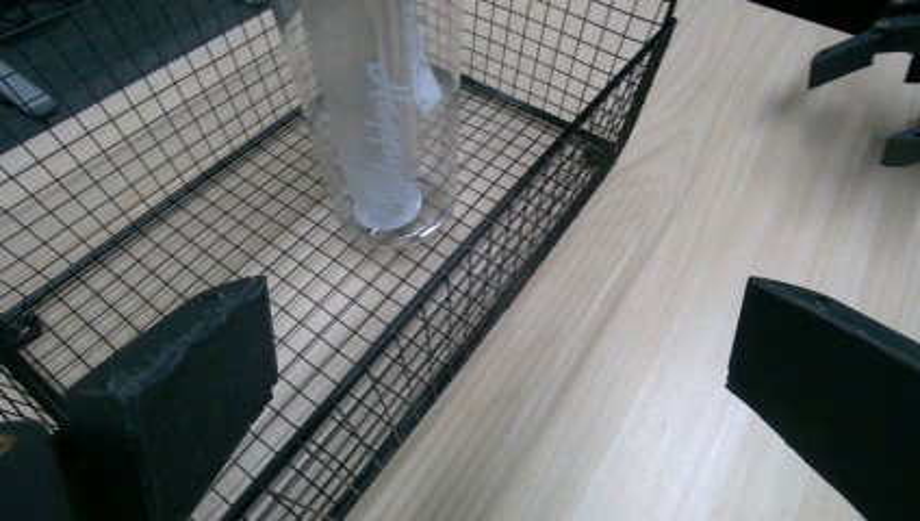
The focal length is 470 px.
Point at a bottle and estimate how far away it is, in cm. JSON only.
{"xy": [372, 48], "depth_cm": 16.8}
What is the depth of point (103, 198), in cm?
30.0
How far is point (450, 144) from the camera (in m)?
0.227
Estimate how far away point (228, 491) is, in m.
0.209
